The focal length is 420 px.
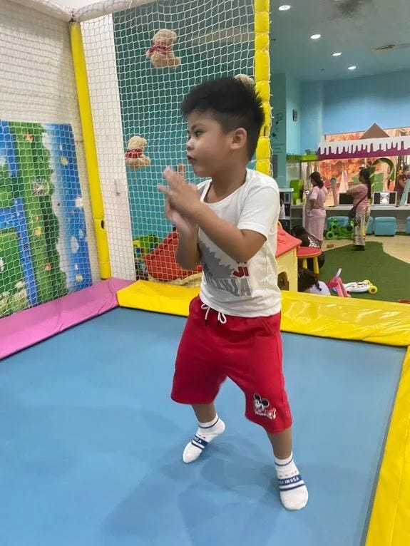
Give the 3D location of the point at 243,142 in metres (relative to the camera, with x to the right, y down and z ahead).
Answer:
(0.09, -0.30, 0.98)

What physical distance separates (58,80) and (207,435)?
247cm

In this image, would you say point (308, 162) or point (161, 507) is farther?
point (308, 162)

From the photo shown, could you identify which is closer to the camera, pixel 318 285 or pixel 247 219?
pixel 247 219

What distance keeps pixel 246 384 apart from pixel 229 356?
0.08 meters

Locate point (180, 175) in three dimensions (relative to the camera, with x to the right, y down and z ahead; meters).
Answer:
(-0.05, -0.21, 0.92)

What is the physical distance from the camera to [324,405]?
5.07ft

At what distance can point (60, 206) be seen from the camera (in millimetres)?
2803

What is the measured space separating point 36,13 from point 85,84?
0.46 m

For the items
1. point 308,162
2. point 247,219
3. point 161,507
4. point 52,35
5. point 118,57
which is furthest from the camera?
point 308,162

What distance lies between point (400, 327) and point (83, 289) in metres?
1.99

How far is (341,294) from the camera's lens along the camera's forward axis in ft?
10.6

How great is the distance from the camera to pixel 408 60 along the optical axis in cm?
734

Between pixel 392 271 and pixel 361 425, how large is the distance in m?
3.51

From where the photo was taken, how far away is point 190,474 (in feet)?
4.06

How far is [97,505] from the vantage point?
1.14 metres

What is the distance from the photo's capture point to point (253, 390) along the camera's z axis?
3.47 ft

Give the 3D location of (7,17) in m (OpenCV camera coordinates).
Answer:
(-1.12, -1.45, 2.38)

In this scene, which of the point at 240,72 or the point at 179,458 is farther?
the point at 240,72

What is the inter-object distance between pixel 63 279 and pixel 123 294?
0.45 meters

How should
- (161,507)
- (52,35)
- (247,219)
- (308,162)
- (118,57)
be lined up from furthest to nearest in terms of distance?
(308,162) → (118,57) → (52,35) → (161,507) → (247,219)

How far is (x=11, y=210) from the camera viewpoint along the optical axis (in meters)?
2.45

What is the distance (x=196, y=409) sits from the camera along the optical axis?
1293mm
